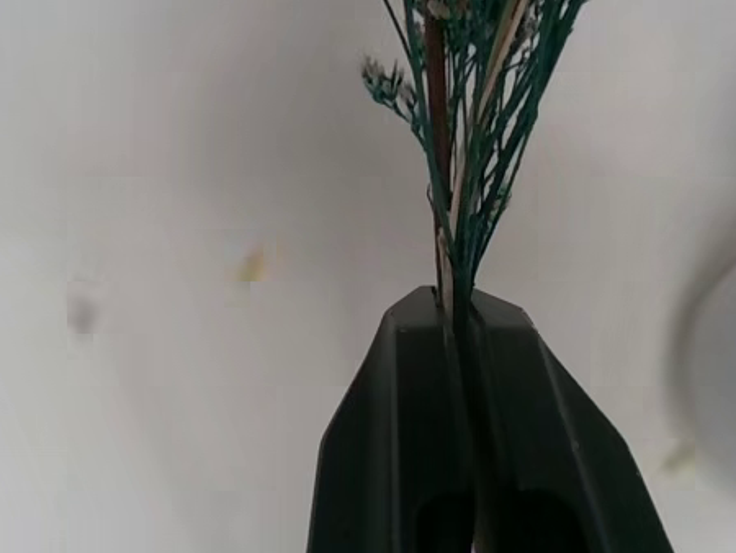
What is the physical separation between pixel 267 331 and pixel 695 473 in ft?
0.463

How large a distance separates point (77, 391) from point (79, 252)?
36mm

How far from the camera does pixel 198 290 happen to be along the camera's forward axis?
173 millimetres

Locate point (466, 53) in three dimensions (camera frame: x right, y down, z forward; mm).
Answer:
(13, -30, 84)

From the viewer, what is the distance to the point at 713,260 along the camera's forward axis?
0.198 metres

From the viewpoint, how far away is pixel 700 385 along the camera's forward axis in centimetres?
19.7

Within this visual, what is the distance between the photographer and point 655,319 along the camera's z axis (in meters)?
0.195

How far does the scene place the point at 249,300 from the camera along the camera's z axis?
0.175 metres

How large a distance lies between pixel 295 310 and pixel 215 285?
0.073 ft

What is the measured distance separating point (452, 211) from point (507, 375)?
2.8cm

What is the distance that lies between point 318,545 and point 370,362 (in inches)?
0.88

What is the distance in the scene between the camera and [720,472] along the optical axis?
0.661 feet

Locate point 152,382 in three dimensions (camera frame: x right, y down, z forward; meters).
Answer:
(-0.057, 0.028, 0.173)

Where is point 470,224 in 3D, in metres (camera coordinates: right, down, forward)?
(0.014, -0.007, 0.090)

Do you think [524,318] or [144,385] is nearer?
[524,318]

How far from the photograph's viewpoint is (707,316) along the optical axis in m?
0.198

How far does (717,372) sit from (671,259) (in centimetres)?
3.9

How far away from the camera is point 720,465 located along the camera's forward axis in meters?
0.201

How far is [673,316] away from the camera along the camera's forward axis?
19.6 centimetres

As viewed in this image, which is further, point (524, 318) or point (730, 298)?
point (730, 298)

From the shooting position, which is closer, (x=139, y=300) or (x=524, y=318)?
(x=524, y=318)
